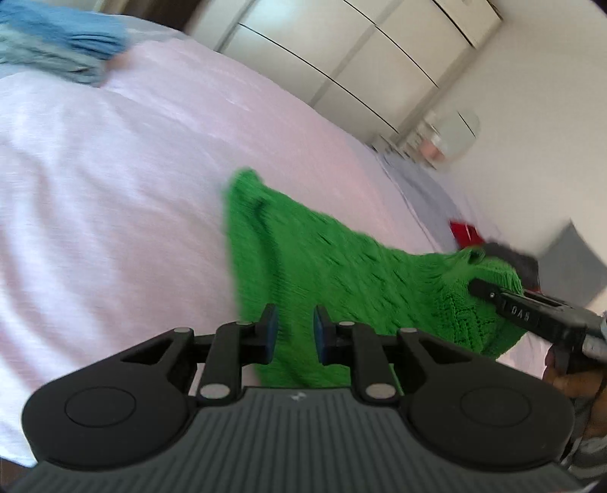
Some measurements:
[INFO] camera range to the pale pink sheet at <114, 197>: 0.194 meters.
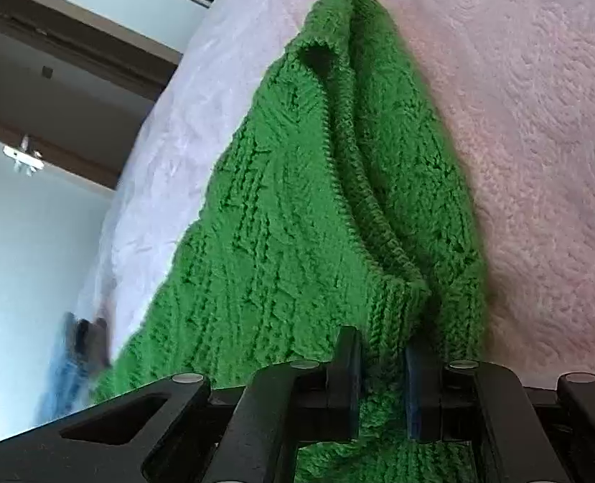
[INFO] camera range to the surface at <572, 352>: 0.116 meters.
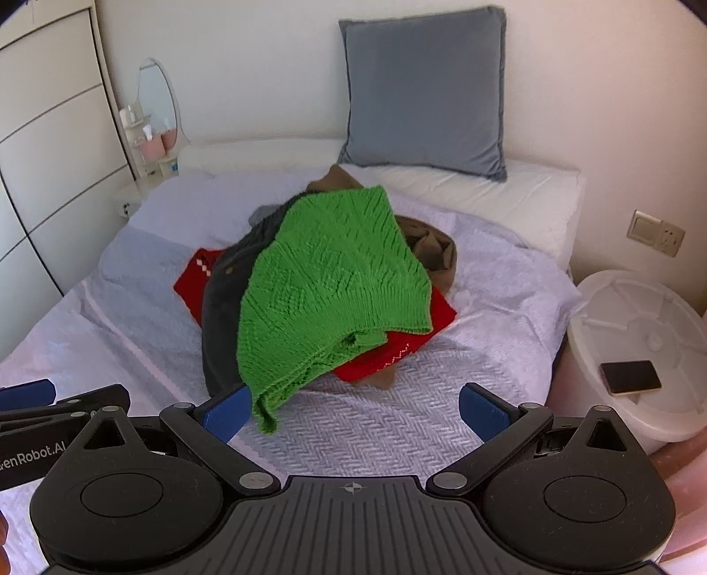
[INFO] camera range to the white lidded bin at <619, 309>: 0.610 meters.
